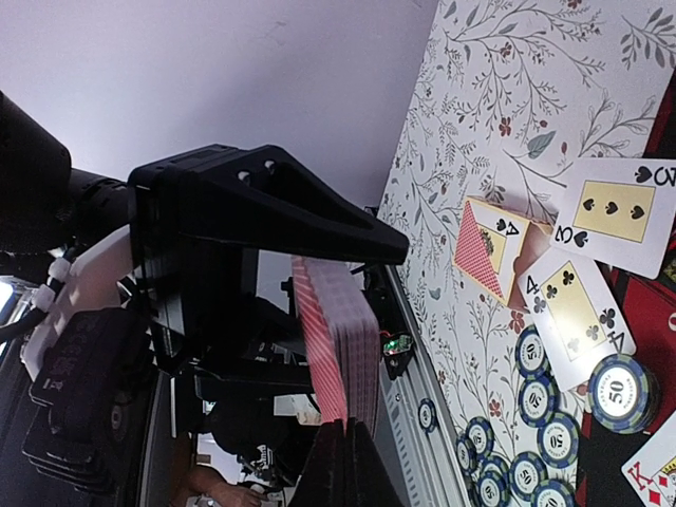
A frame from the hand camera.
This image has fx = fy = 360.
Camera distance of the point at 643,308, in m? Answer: Roughly 0.142 meters
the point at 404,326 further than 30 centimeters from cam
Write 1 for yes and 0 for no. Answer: 1
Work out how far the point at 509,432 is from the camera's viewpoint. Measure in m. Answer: Roughly 0.236 meters
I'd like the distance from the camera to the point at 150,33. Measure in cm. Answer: Roughly 41.6 centimeters
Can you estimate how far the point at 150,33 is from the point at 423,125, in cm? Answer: Roughly 42.1 centimeters
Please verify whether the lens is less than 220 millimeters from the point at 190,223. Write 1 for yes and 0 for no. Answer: 1
